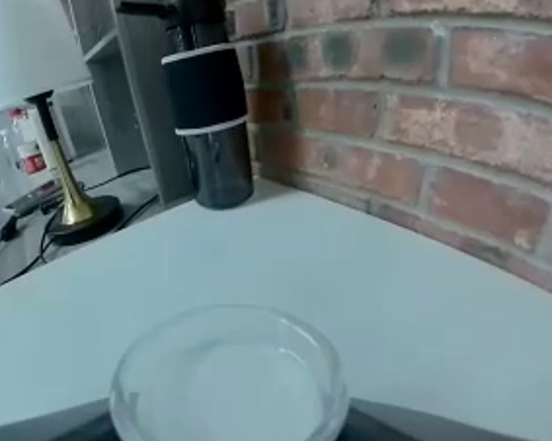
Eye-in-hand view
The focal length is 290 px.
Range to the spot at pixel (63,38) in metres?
roughly 0.290 metres

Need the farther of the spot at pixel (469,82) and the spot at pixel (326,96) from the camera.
the spot at pixel (326,96)

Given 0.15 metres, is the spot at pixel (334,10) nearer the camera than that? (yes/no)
no

